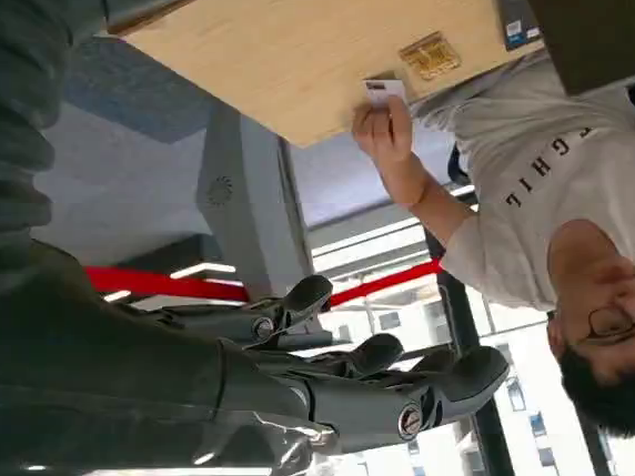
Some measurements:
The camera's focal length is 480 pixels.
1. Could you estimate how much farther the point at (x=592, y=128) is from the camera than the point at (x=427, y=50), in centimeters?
22.2
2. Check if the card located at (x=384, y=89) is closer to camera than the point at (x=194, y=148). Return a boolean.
true
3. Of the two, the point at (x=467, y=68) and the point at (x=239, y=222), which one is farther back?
point at (x=239, y=222)
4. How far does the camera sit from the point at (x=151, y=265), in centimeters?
378.5
